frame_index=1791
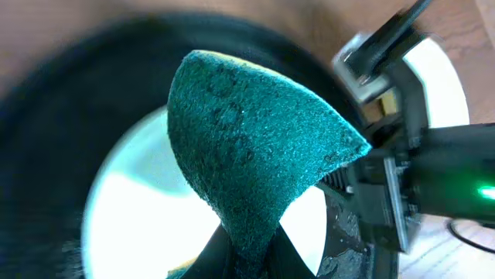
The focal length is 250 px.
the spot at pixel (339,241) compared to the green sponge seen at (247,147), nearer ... the green sponge seen at (247,147)
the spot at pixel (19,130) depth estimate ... 15.1 cm
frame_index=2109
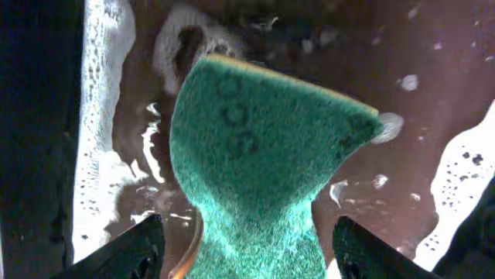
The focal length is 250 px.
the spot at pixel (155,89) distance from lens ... 9.7 cm
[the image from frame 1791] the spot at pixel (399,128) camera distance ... 16.3 cm
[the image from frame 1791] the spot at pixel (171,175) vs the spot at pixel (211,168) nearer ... the spot at pixel (211,168)
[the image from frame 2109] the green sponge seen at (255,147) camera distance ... 8.1 cm
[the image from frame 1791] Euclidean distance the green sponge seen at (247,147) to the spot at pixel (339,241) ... 23.0 cm
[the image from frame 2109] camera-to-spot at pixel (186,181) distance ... 8.9 cm
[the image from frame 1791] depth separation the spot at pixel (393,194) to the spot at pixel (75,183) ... 2.2 cm
